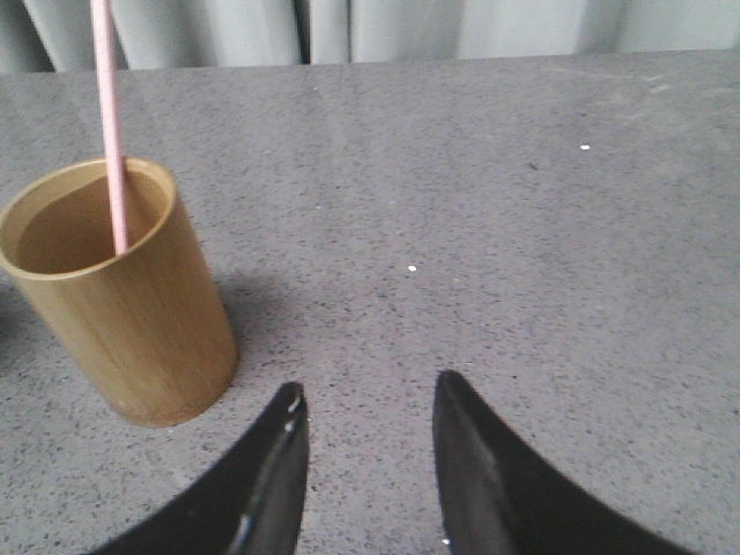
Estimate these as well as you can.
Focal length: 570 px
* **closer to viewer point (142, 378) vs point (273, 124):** point (142, 378)
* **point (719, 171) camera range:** 0.455 m
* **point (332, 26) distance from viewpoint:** 0.580 m
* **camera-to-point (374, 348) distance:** 0.352 m
